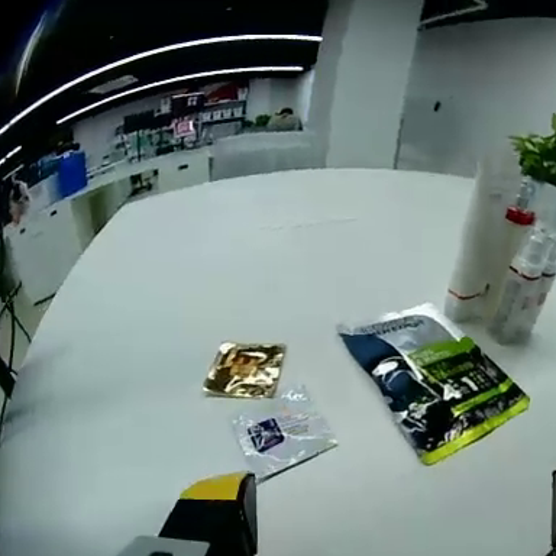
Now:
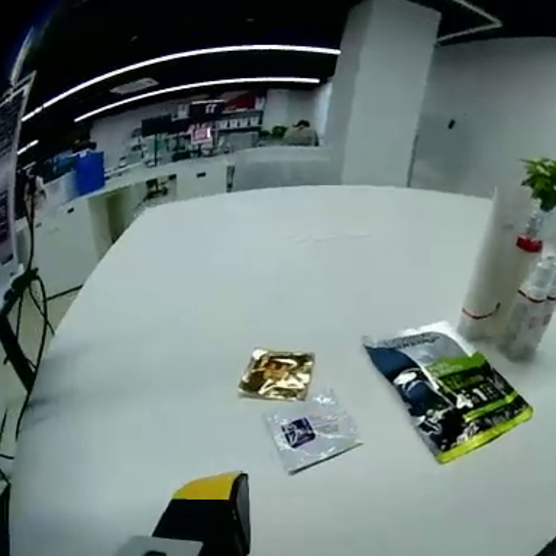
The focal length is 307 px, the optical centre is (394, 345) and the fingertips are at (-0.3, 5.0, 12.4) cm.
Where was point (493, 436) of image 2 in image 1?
[484, 432]
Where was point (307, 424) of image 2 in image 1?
[274, 425]
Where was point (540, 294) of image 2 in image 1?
[535, 271]
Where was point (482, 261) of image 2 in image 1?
[469, 238]
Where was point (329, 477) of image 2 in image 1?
[300, 484]
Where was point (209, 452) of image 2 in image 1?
[181, 457]
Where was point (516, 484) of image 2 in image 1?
[510, 483]
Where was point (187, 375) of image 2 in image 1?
[154, 375]
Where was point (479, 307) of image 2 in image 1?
[467, 288]
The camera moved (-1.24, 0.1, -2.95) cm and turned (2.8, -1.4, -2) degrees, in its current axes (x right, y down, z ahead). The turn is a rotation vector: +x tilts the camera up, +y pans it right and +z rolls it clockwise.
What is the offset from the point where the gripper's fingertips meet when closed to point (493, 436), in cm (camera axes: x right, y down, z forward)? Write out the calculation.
Match in image 1: (484, 432)
Lens distortion: too large to triangulate
Depth ~ 25.3 cm
Right of the camera ~ 8.7 cm
Down from the camera ~ 8.1 cm
Offset = (right, down, depth) - fingertips = (8.7, 8.1, 25.3) - (-0.3, 5.0, 12.4) = (9.0, 3.1, 12.9) cm
Between the fingers? no
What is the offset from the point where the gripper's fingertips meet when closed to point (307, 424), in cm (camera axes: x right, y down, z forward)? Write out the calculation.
Match in image 1: (274, 425)
Lens distortion: too large to triangulate
Depth ~ 23.6 cm
Right of the camera ~ -7.1 cm
Down from the camera ~ 6.4 cm
Offset = (right, down, depth) - fingertips = (-7.1, 6.4, 23.6) - (-0.3, 5.0, 12.4) = (-6.8, 1.4, 11.2) cm
Between the fingers? no
